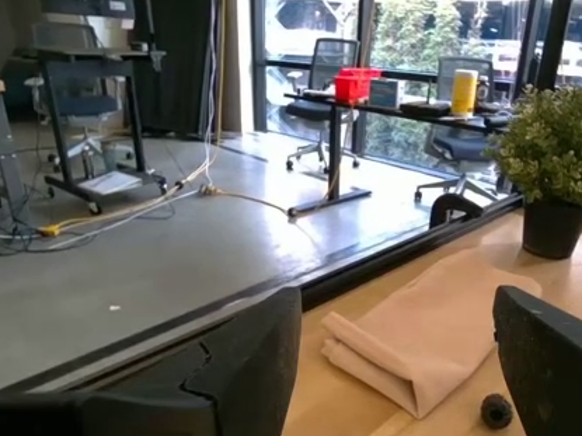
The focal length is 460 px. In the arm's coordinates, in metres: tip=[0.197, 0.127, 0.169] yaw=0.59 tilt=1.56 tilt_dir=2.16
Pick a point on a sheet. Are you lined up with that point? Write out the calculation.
Sheet: at (425, 331)
Going straight down, the gripper lands: below the image
Error right in the image ≈ 0.061 m
Error up in the image ≈ 0.259 m
Image right, in the arm's axes = (cos(yaw), sin(yaw)) = (cos(0.59), sin(0.59)) = (0.831, 0.556)
Image up, in the arm's axes = (-sin(yaw), cos(yaw)) = (-0.556, 0.831)
Move = error right × image right + error up × image up = 0.061 × (0.831, 0.556) + 0.259 × (-0.556, 0.831) = (-0.093, 0.249) m
Goal = tip + move = (0.197, 0.127) + (-0.093, 0.249) = (0.104, 0.376) m
Length of the move = √((-0.093)² + 0.249²) = 0.266 m
Lined up (within 0.02 m)? 0.266 ≥ 0.02, so no
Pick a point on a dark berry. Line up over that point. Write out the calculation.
Dark berry: at (498, 410)
Going straight down, the gripper lands: below the image
Error right in the image ≈ 0.101 m
Error up in the image ≈ 0.160 m
Image right, in the arm's axes = (cos(yaw), sin(yaw)) = (cos(0.59), sin(0.59)) = (0.831, 0.556)
Image up, in the arm's axes = (-sin(yaw), cos(yaw)) = (-0.556, 0.831)
Move = error right × image right + error up × image up = 0.101 × (0.831, 0.556) + 0.160 × (-0.556, 0.831) = (-0.005, 0.189) m
Goal = tip + move = (0.197, 0.127) + (-0.005, 0.189) = (0.192, 0.316) m
Length of the move = √((-0.005)² + 0.189²) = 0.189 m
Lined up before the move (within 0.02 m)? 0.189 ≥ 0.02, so no
